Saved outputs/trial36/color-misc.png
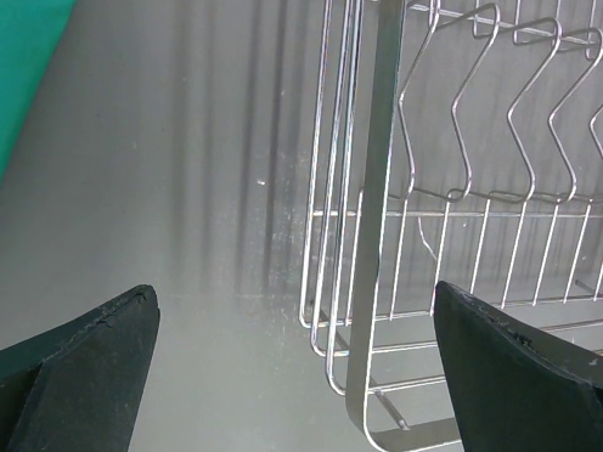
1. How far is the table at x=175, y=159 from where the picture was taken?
Estimated at 9 inches.
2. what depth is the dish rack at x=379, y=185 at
It's 6 inches away.
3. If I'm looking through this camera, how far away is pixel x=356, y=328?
7 inches, roughly.
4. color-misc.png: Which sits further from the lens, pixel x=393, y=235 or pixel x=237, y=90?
Pixel x=393, y=235.
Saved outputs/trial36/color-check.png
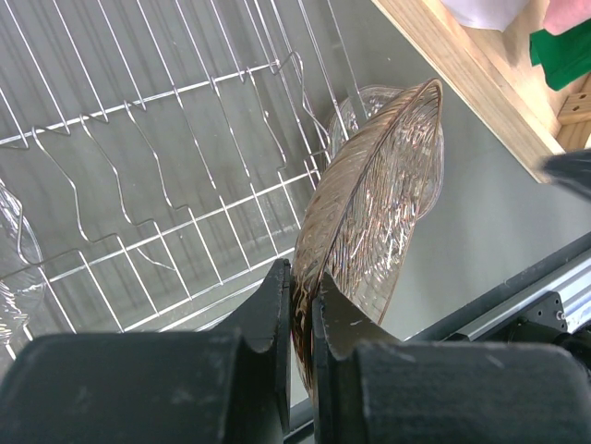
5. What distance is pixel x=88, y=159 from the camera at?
Approximately 12 inches.
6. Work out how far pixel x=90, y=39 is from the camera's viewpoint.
Pixel x=90, y=39 sits about 12 inches away.
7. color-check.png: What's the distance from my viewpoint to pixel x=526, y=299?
Depth: 20 inches.
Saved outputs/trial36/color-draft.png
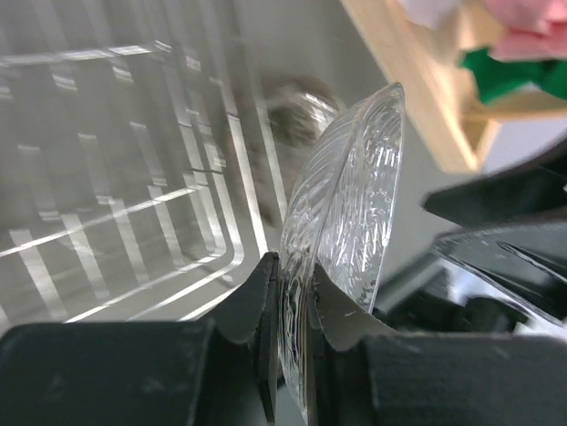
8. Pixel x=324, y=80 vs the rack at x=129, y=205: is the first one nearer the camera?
no
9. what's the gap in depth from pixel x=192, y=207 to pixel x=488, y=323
My estimate is 5 inches.
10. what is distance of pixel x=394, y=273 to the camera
Looks like 21 inches.
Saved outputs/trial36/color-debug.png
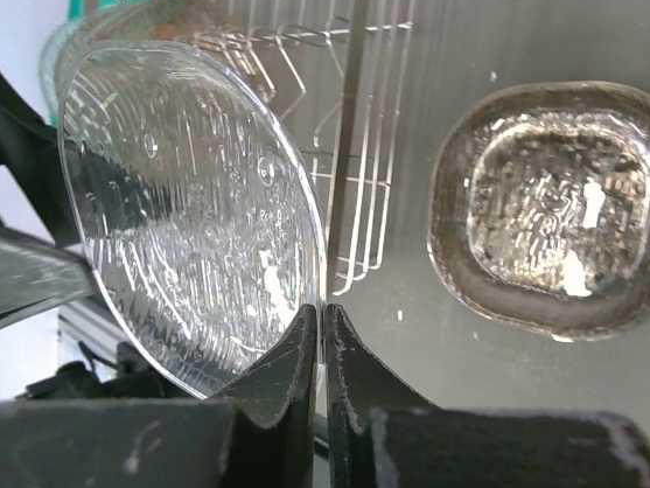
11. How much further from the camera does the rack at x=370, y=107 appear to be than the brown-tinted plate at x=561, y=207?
4 inches behind.
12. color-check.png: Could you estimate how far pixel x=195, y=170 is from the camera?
Close to 13 inches.
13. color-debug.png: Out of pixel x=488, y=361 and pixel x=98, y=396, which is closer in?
The nearer one is pixel x=488, y=361.
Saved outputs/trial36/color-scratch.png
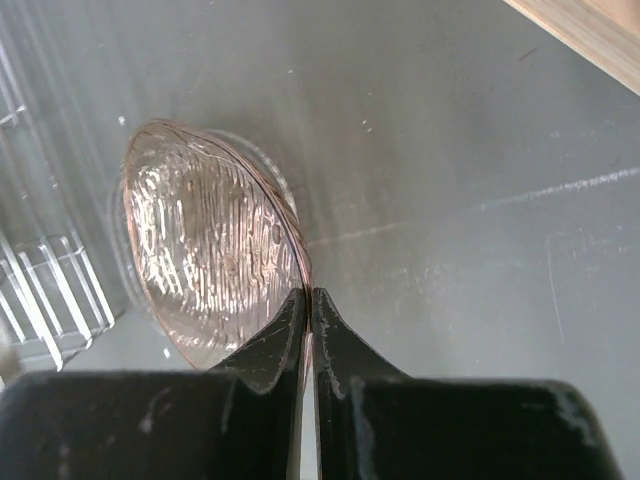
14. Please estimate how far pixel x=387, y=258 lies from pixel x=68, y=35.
Close to 11 inches.
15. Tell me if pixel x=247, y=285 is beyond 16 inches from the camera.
no
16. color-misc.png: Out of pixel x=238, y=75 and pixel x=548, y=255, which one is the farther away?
Pixel x=548, y=255, I'd say.
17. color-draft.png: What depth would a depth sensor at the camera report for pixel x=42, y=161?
Approximately 10 inches.
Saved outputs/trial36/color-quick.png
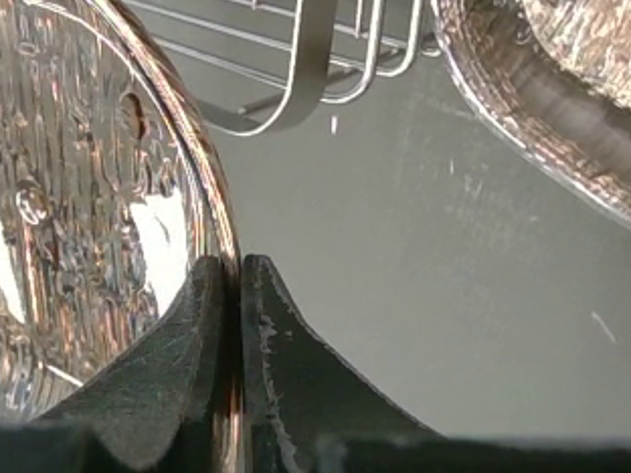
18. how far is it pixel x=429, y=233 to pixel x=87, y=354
Looks like 7 inches.
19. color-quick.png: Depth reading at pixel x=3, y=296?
I'd estimate 8 inches.
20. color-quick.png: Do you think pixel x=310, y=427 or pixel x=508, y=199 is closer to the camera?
Pretty sure it's pixel x=310, y=427.
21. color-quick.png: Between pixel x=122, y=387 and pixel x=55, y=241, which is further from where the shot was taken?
pixel x=55, y=241
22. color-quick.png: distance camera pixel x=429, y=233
Estimated at 13 inches.
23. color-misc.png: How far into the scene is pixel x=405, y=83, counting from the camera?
11 inches.
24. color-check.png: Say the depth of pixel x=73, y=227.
Around 12 inches.
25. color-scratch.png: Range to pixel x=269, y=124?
Roughly 9 inches.
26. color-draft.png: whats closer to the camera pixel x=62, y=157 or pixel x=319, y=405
Pixel x=319, y=405, I think.
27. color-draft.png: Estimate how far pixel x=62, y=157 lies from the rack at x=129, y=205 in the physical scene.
Roughly 2 inches in a straight line.
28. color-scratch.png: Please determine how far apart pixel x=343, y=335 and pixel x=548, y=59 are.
approx 7 inches
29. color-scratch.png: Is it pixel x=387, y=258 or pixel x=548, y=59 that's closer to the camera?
Pixel x=548, y=59 is nearer the lens.
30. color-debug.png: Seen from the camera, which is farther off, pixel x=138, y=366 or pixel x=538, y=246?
My answer is pixel x=138, y=366.
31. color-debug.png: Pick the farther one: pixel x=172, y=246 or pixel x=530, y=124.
Pixel x=530, y=124 is deeper.
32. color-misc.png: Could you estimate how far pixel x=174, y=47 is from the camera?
It's about 9 inches away.
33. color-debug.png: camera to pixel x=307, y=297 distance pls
Looks like 6 inches.
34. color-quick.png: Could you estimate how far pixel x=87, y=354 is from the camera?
I'd say 7 inches.
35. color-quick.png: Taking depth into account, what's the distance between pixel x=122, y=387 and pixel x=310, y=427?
About 1 inch, straight-line.
